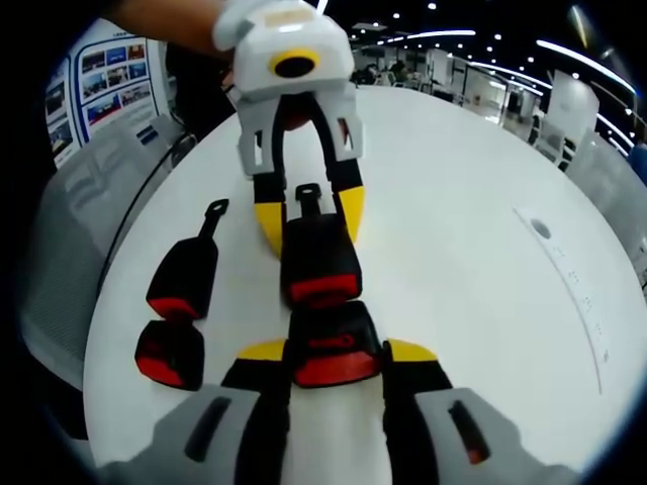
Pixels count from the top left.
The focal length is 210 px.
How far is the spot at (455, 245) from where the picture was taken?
7.1 inches
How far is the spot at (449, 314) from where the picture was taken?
5.3 inches
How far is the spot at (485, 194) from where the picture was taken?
9.4 inches
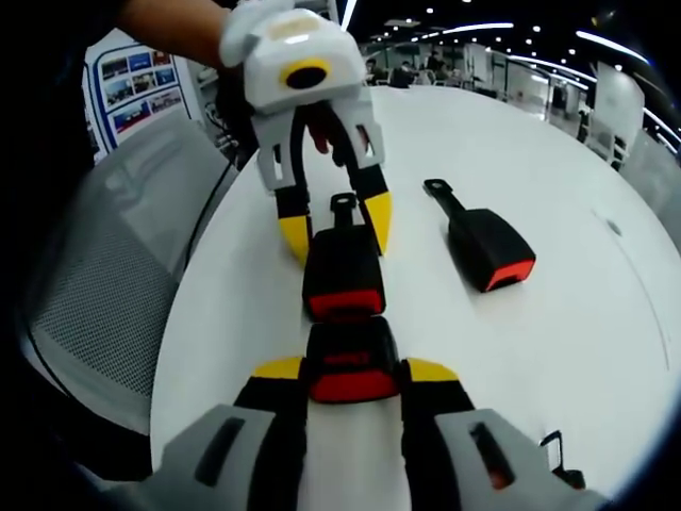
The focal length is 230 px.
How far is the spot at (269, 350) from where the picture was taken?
5.5 inches
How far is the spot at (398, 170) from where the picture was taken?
10.8 inches
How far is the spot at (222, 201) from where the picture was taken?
11.7 inches
